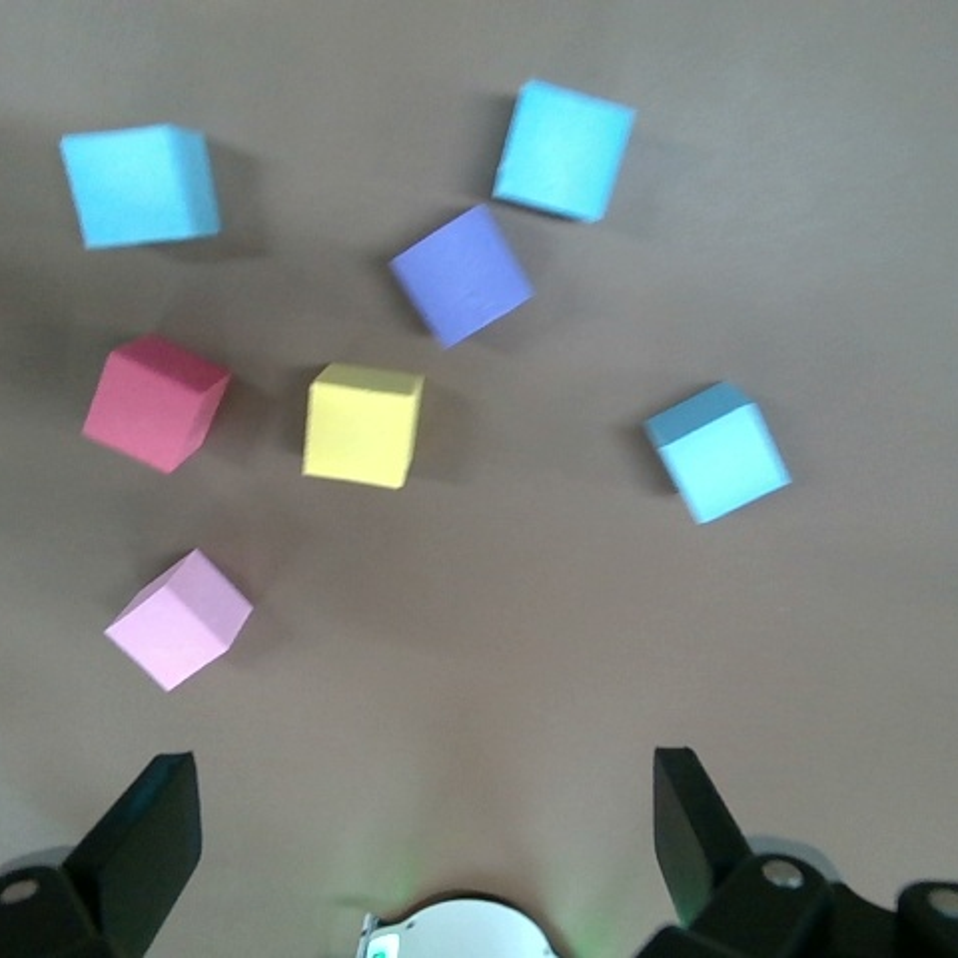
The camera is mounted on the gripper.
Input: Where does the light blue cube at (x=715, y=444) sit, left or right, with respect to the gripper?
1. right 2. left
Output: 1
Input: In order to align with the yellow block at (x=364, y=410), should the arm translate left or right?
1. right 2. left
Output: 2
Input: Does the blue block at (x=142, y=188) lie closer than 0.84 m to the tips of the claw?
1. Yes 2. No
Output: 1
Input: Would a 0.2 m advance of the TCP along its approach vector fall short of the light blue cube at (x=715, y=444)?
1. No 2. Yes
Output: 2
